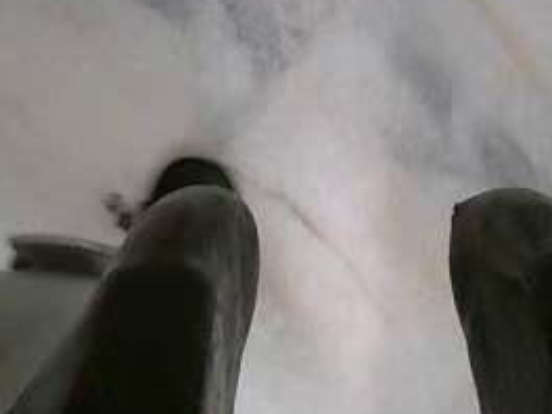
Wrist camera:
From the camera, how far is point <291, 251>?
67.2 cm
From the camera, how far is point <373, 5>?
65.6 cm
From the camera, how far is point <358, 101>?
66.5 cm
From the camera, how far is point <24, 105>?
63.0 cm
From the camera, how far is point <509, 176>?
68.8 cm
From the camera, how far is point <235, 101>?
65.2 cm
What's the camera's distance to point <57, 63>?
63.0 cm
